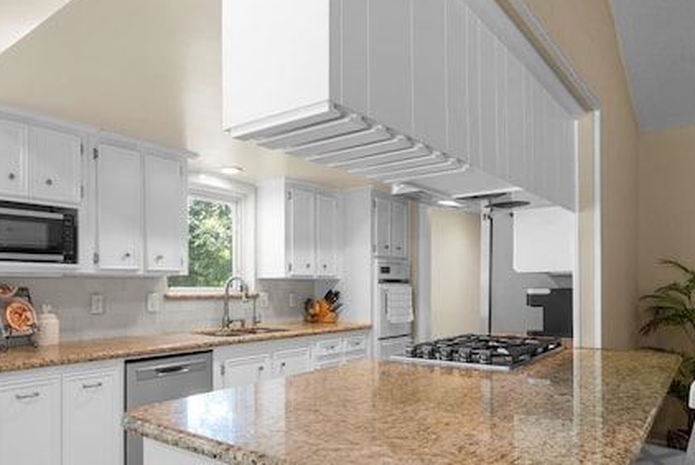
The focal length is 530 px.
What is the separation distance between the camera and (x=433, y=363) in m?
2.19

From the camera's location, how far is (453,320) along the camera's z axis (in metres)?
6.62

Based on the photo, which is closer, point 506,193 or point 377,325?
point 506,193

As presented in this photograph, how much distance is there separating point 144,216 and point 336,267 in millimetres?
2137

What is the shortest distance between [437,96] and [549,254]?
1.92 m

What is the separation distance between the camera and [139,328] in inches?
139

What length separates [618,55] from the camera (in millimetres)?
3897

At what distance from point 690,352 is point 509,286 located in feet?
6.70

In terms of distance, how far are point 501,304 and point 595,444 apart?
2.26 meters

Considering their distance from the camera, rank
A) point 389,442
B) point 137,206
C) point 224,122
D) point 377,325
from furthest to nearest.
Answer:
1. point 377,325
2. point 137,206
3. point 224,122
4. point 389,442

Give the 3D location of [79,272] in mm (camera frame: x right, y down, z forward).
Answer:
(-1570, 236, 2948)

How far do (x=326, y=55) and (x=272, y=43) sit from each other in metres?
0.17

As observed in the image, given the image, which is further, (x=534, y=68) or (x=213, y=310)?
(x=213, y=310)

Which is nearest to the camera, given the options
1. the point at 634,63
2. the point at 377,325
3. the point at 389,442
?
the point at 389,442

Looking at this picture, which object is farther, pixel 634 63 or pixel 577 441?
pixel 634 63

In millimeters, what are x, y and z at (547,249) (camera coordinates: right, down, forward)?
(1184, 111, 3284)

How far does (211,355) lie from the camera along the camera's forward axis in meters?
3.23

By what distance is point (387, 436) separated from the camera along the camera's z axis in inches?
44.8

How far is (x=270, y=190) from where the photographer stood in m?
4.60

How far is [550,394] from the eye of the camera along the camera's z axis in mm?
1649

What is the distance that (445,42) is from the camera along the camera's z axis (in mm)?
1745

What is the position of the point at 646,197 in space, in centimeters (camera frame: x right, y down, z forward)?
(242, -28, 459)

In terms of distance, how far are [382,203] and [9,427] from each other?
360 centimetres
